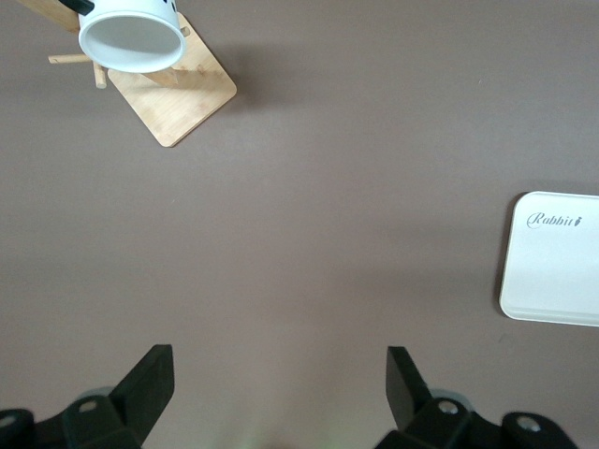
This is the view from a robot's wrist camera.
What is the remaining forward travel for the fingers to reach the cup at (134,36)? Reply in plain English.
Only counting the approach direction, the cup at (134,36) is forward of the fingertip plane by 22.4 cm.
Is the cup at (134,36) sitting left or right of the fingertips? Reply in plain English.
From the hand's current position, the cup at (134,36) is to the left.
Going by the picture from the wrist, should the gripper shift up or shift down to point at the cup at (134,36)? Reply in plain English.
In the wrist camera image, pointing straight at the cup at (134,36) requires the gripper to move up.
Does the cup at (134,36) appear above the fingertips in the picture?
Yes.
